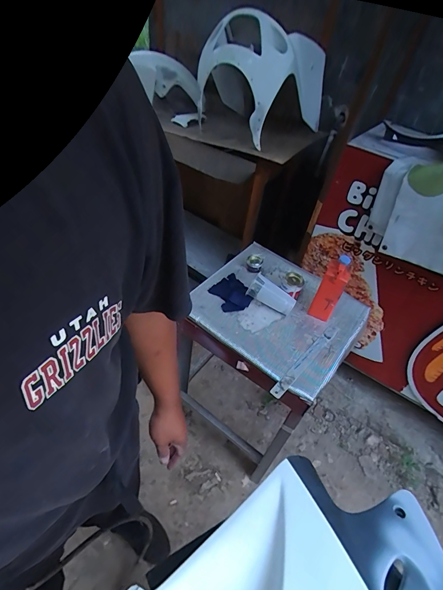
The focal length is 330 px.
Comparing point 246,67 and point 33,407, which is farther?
point 246,67

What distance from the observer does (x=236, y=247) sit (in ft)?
6.57

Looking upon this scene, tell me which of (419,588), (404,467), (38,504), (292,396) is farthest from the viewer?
(404,467)

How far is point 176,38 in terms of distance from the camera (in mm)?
1485

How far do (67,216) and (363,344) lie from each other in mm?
1473

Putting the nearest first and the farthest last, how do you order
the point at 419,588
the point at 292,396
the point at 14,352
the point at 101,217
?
1. the point at 14,352
2. the point at 101,217
3. the point at 419,588
4. the point at 292,396

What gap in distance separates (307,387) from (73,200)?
84.1cm

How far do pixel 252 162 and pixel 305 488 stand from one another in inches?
44.88

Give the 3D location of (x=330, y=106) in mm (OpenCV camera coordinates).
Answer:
(487, -840, 1477)

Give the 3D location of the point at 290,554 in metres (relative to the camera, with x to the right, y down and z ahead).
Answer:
(0.116, 0.435, 0.558)

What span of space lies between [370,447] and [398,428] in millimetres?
163

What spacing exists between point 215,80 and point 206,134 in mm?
208

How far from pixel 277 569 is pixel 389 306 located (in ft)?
3.45

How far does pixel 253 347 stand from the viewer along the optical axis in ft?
3.26

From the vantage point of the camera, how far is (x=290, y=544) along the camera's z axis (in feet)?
1.87

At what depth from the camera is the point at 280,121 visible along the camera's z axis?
1.23 m

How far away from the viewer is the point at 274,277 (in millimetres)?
1196

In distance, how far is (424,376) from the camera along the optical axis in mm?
1373

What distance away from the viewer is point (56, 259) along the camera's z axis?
0.721ft

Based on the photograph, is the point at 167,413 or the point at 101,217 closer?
the point at 101,217

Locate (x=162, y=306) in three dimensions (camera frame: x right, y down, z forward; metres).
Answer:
(-0.083, 0.016, 0.468)

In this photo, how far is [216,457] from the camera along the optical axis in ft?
4.78

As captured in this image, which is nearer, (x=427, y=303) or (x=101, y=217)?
(x=101, y=217)
